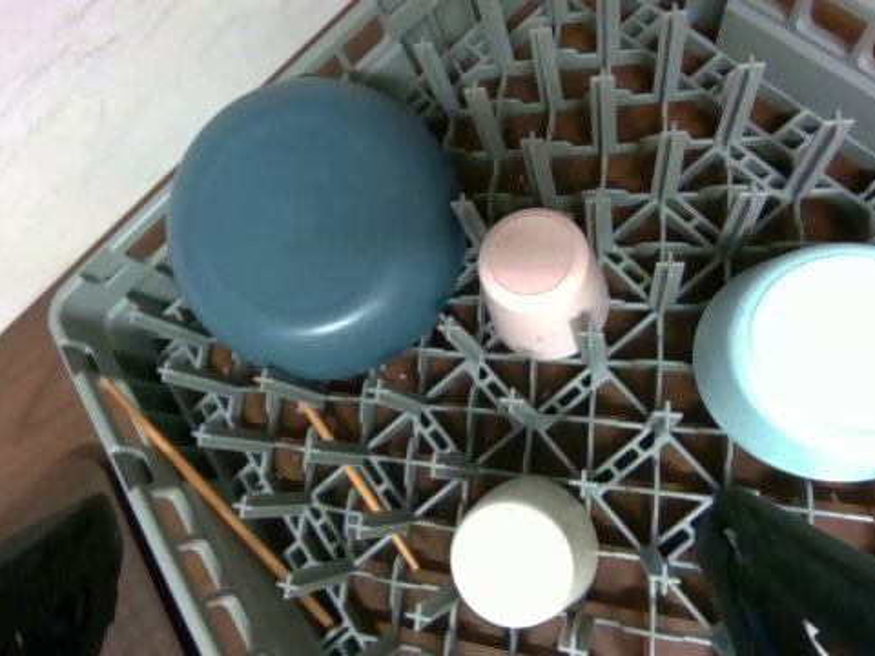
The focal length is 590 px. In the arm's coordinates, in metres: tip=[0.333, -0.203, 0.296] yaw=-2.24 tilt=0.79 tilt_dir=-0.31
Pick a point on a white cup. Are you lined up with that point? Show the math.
White cup: at (525, 538)
Where the gripper would land, going straight down: (545, 519)
Offset right in the picture ≈ -0.010 m
Offset up in the picture ≈ -0.008 m
Picture right, in the arm's axes = (cos(yaw), sin(yaw)) = (cos(-2.24), sin(-2.24)) = (-0.620, -0.784)
Picture up, in the arm's axes = (-sin(yaw), cos(yaw)) = (0.784, -0.620)
Move = offset right × picture right + offset up × picture up = -0.010 × (-0.620, -0.784) + (-0.008) × (0.784, -0.620) = (0.000, 0.013) m
Target = tip + move = (0.333, -0.203) + (0.000, 0.013) = (0.333, -0.190) m
Length of the move = √(0.000² + 0.013²) = 0.013 m
Lined up (within 0.02 m)? 0.013 < 0.02, so yes
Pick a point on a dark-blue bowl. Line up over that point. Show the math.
Dark-blue bowl: at (316, 234)
Where the gripper would land, going straight down: (545, 519)
Offset right in the picture ≈ -0.122 m
Offset up in the picture ≈ 0.161 m
Picture right, in the arm's axes = (cos(yaw), sin(yaw)) = (cos(-2.24), sin(-2.24)) = (-0.620, -0.784)
Picture up, in the arm's axes = (-sin(yaw), cos(yaw)) = (0.784, -0.620)
Move = offset right × picture right + offset up × picture up = -0.122 × (-0.620, -0.784) + 0.161 × (0.784, -0.620) = (0.202, -0.004) m
Target = tip + move = (0.333, -0.203) + (0.202, -0.004) = (0.535, -0.207) m
Length of the move = √(0.202² + (-0.004)²) = 0.202 m
Already lined up (within 0.02 m)? 0.202 ≥ 0.02, so no
